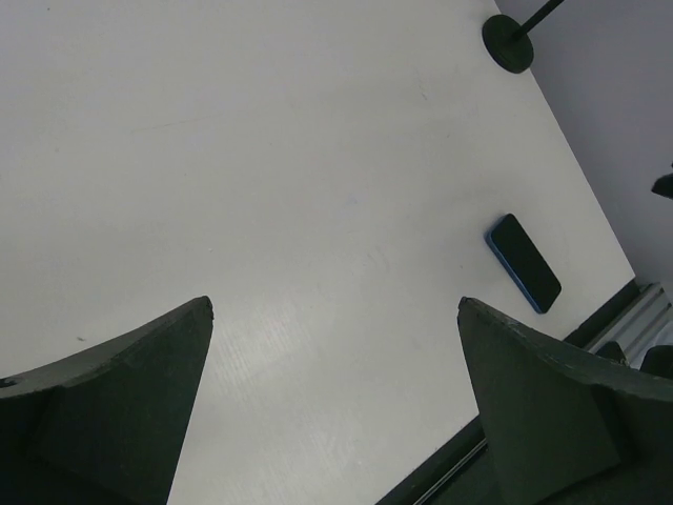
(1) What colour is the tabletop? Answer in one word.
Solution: White
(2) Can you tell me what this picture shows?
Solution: A mostly bare white table seen from above, with a phone near its right edge, a dark round base at the top right, and two dark gripper fingers reaching in from the bottom corners.
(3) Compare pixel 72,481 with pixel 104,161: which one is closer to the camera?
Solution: Pixel 72,481.
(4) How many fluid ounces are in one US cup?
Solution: 8 fluid ounces
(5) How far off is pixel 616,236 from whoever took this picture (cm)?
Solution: 79.2cm.
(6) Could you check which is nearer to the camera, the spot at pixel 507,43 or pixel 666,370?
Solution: Pixel 666,370.
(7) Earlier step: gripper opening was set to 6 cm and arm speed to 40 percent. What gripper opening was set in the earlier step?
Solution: The gripper opening was set to 6 cm.
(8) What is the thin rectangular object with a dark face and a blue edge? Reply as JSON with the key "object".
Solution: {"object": "phone"}
